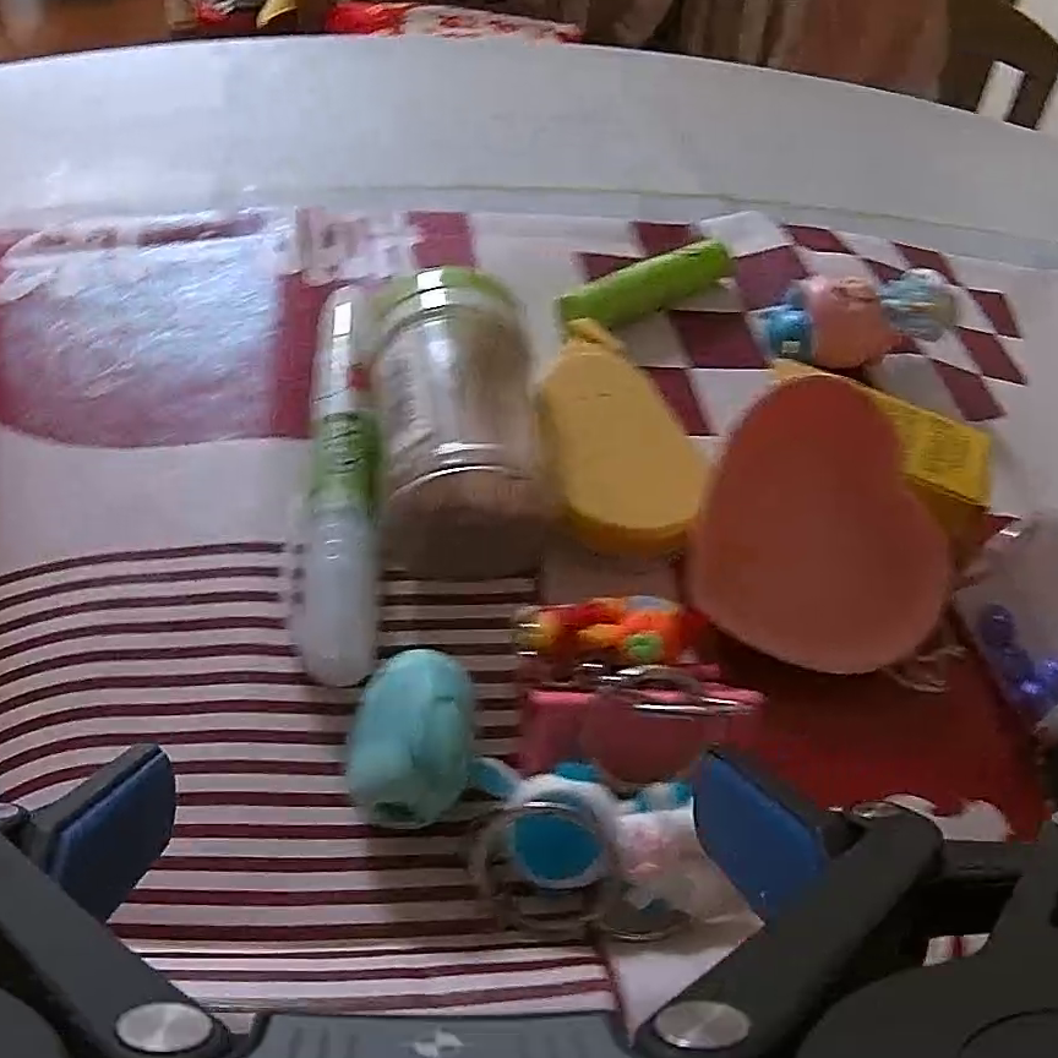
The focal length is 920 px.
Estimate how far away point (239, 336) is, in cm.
29.0
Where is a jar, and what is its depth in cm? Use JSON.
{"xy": [468, 510], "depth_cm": 21.2}
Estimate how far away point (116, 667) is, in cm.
21.0
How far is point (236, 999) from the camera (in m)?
0.163
